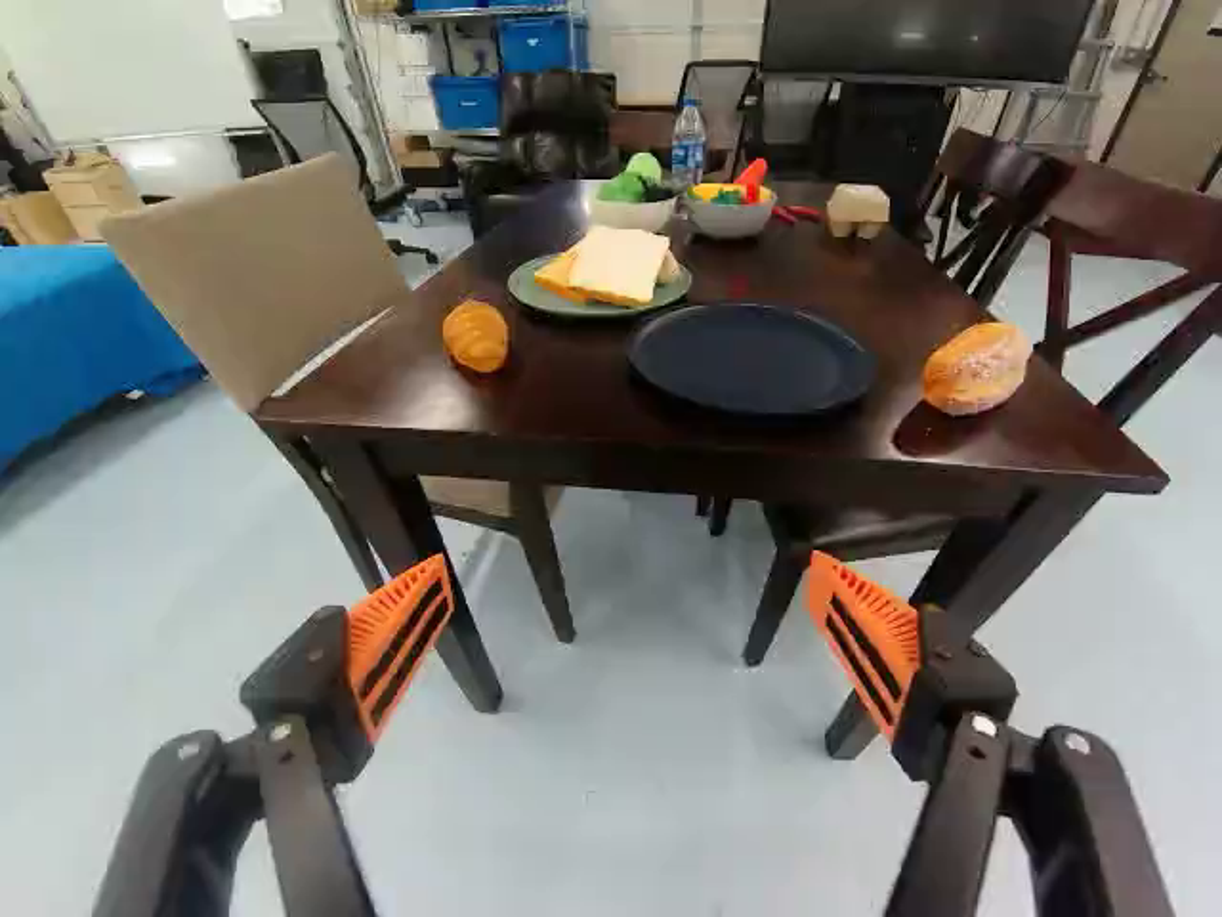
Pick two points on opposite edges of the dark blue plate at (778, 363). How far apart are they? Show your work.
Actual span: about 24.5 cm
Edge pixels: (628, 354), (872, 369)
Span in the image = sqrt((872 - 628)^2 + (369 - 354)^2) = 244 px
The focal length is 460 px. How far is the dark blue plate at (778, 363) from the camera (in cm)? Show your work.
Depth = focal length * actual span / span in the image = 460 * 24.5 / 244 = 46.2 cm
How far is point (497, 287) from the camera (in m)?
0.67
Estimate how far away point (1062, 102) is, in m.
3.02
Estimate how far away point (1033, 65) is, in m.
2.35
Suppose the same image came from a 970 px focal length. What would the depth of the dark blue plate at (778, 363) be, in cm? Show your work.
Depth = focal length * actual span / span in the image = 970 * 24.5 / 244 = 97.4 cm
